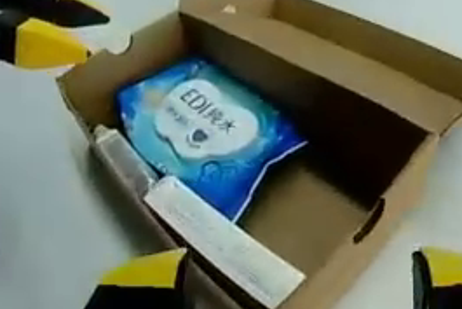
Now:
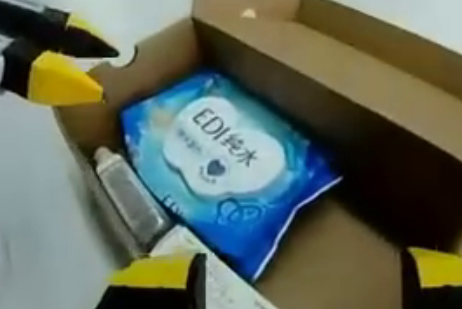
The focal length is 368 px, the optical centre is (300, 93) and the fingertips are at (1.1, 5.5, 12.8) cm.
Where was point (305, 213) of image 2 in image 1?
[276, 169]
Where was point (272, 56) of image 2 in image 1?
[249, 41]
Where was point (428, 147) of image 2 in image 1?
[377, 108]
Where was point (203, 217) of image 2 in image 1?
[188, 176]
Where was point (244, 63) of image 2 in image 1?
[225, 50]
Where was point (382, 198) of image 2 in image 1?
[341, 157]
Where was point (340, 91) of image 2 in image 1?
[307, 68]
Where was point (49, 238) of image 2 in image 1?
[51, 206]
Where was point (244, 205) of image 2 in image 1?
[224, 165]
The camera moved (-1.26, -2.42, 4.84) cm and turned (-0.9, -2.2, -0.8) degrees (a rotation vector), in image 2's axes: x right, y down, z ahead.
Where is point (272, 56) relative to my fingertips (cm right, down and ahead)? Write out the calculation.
Match in image 1: (249, 41)
Lens distortion: too large to triangulate
Depth ≈ 26.6 cm
Right of the camera = (x - centre x) * depth / focal length = (272 - 300) * 26.6 / 368 = -2.0 cm
Down from the camera = (y - centre y) * depth / focal length = (56 - 93) * 26.6 / 368 = -2.7 cm
From the fingertips = (right, down, depth) - fingertips = (-2.0, -2.7, 26.6) - (1.1, 5.5, 12.8) = (-3.1, -8.2, 13.8) cm
Between the fingers? no
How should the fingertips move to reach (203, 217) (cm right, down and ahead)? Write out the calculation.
Match in image 1: (188, 176)
Lens distortion: too large to triangulate
Depth ≈ 23.4 cm
Right of the camera ≈ -6.6 cm
Down from the camera ≈ 8.4 cm
From the fingertips = (right, down, depth) - fingertips = (-6.6, 8.4, 23.4) - (1.1, 5.5, 12.8) = (-7.7, 2.9, 10.6) cm
Between the fingers? no
